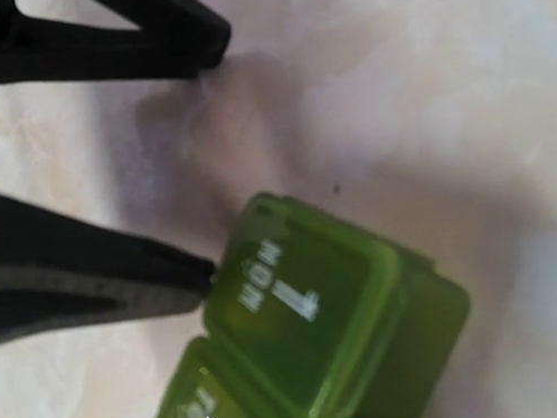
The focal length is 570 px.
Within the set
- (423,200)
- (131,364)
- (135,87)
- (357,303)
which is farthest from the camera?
(135,87)

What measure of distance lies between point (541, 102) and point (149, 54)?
0.09 metres

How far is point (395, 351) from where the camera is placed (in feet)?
0.25

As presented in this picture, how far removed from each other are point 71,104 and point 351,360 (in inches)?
5.62

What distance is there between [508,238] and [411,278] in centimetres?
3.1

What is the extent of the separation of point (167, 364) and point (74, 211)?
61mm

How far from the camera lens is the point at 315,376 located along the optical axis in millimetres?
76

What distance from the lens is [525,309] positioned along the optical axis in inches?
3.65

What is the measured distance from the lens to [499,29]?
0.11 metres

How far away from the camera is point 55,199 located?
0.17 metres

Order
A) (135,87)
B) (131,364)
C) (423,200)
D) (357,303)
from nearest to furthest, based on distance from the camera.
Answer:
(357,303) → (423,200) → (131,364) → (135,87)

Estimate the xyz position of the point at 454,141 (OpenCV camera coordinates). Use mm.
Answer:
(34, -13, 107)

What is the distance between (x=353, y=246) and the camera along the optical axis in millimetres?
79

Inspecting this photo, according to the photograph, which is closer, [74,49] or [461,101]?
[461,101]

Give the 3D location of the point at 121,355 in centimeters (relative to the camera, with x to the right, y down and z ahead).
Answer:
(-4.0, 3.8, 14.1)

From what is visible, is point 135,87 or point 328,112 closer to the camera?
point 328,112

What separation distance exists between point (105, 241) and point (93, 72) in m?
0.07

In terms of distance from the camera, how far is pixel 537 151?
9.7cm

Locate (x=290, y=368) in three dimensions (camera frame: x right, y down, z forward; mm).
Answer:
(2, 23, 81)

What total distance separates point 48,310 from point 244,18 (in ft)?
0.29

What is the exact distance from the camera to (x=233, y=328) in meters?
0.09

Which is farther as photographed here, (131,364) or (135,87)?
(135,87)

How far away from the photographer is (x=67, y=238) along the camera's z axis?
8.5 cm
